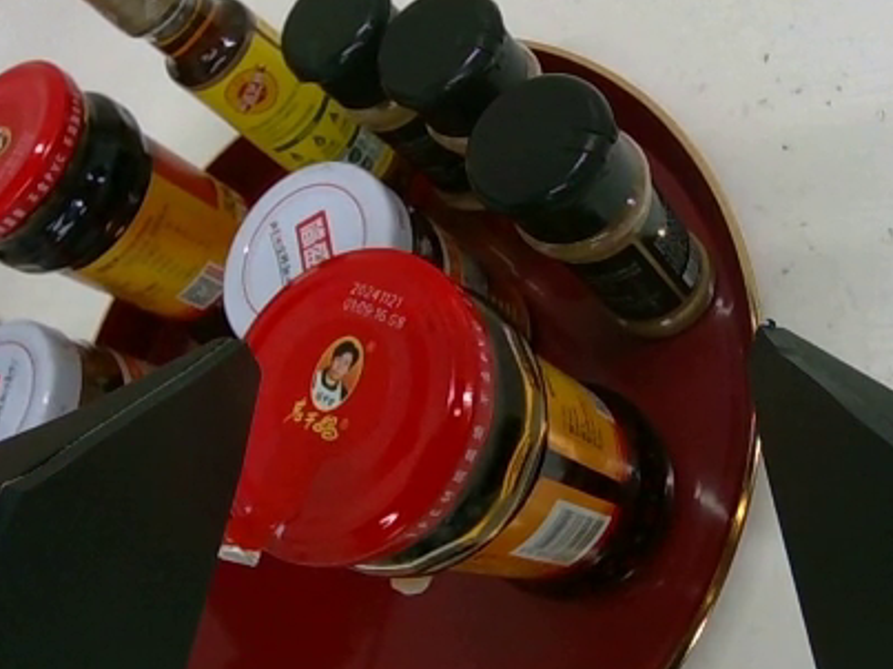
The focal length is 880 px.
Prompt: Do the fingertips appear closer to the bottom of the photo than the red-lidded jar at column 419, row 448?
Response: No.

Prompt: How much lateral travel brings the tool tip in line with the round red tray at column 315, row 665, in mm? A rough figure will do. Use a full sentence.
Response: Relative to the jaws, the side-to-side position of the round red tray at column 315, row 665 is 70 mm to the left.

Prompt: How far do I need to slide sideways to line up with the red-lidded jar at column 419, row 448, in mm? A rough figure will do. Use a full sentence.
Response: For the fingers to line up with the red-lidded jar at column 419, row 448, the hand should shift 15 mm to the left.

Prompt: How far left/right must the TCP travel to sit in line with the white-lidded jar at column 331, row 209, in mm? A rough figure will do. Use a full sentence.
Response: The lateral shift required before the jaws line up with the white-lidded jar at column 331, row 209 is 52 mm to the left.

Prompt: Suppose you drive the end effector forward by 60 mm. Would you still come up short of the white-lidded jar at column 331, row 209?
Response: yes

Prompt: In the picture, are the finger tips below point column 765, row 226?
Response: Yes.

